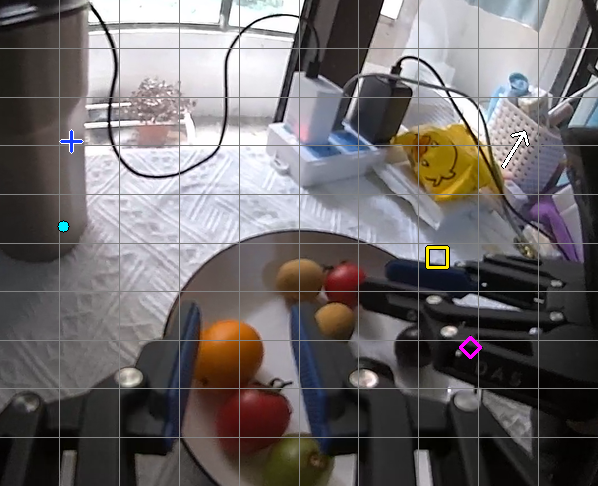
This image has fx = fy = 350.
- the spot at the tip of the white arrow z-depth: 35.4 cm
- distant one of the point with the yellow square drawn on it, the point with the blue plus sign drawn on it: The point with the yellow square drawn on it
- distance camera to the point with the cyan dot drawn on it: 17.5 cm
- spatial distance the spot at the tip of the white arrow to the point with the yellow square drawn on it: 22.8 cm
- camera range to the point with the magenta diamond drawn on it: 11.6 cm
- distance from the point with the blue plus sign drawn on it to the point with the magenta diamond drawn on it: 20.8 cm
